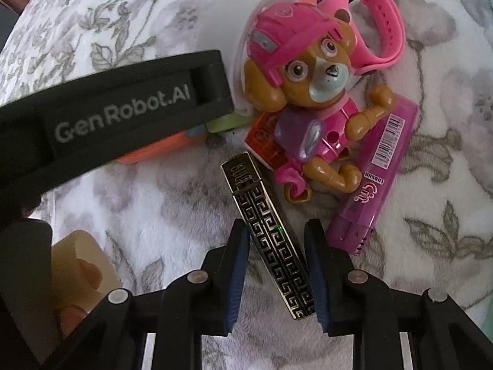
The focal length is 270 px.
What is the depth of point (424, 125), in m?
0.12
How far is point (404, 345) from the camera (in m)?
0.10
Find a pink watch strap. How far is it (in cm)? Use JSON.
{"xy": [382, 25], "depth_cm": 13.4}
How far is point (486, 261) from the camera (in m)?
0.10
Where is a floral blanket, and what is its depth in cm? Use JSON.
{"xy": [139, 206], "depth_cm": 15.2}
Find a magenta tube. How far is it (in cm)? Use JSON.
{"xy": [373, 172], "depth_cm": 11.5}
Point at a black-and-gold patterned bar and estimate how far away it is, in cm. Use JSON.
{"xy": [270, 236], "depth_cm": 11.3}
